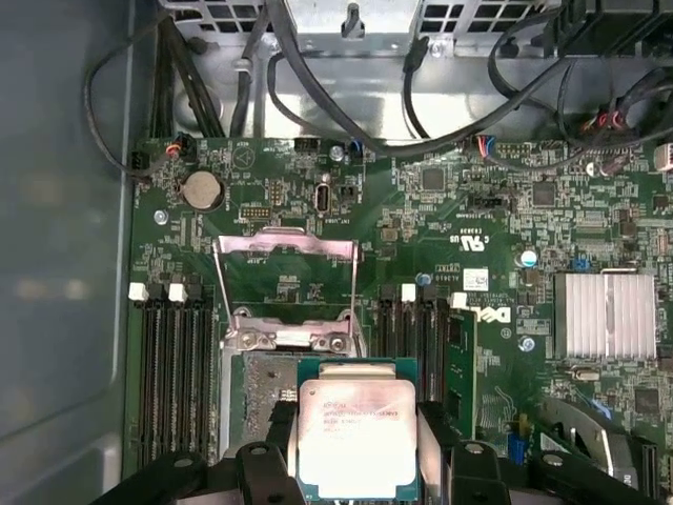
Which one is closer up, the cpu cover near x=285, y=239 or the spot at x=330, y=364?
The spot at x=330, y=364.
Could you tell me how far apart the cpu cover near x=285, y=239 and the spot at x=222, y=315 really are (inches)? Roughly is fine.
2 inches.
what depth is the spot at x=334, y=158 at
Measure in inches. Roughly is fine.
9 inches.
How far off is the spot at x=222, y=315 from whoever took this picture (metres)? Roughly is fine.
0.22 metres.
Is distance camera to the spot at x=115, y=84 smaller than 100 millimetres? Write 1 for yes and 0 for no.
0
